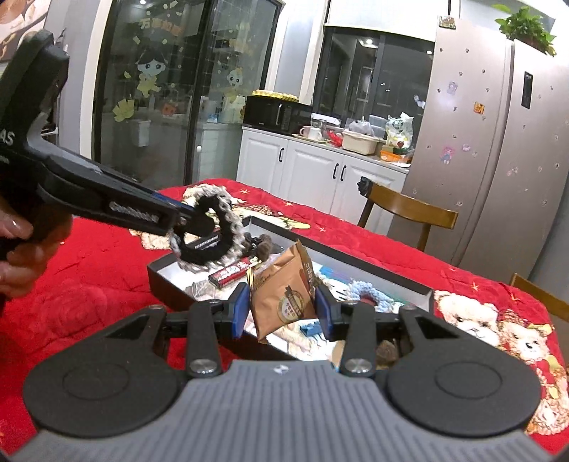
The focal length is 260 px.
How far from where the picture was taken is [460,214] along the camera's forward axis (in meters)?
1.14

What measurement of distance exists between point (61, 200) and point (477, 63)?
1.54 metres

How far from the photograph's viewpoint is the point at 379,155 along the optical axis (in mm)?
1784

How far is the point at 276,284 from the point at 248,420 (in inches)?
3.71

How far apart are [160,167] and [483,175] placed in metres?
2.02

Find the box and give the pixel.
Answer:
(160,274)

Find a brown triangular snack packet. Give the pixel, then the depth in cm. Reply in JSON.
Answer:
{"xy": [285, 291], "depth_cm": 13.2}

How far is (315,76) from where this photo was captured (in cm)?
208.4

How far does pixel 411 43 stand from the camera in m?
1.59

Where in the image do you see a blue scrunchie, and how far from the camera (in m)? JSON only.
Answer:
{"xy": [366, 290], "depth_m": 0.338}

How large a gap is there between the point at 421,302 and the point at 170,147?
1.87 meters

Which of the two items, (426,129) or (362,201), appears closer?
(426,129)

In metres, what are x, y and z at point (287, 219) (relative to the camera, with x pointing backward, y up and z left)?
(-0.571, 0.015, -0.013)

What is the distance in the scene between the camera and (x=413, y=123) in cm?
167.7

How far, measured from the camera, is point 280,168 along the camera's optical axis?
79.40 inches

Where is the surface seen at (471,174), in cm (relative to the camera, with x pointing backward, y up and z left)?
(-105.1, 25.5, -94.0)

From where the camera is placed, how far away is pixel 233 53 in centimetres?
180.5

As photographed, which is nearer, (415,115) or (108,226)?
(108,226)

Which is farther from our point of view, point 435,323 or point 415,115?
point 415,115

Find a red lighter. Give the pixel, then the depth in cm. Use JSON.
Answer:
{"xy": [231, 273], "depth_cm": 33.5}

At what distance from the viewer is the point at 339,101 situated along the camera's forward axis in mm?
2151
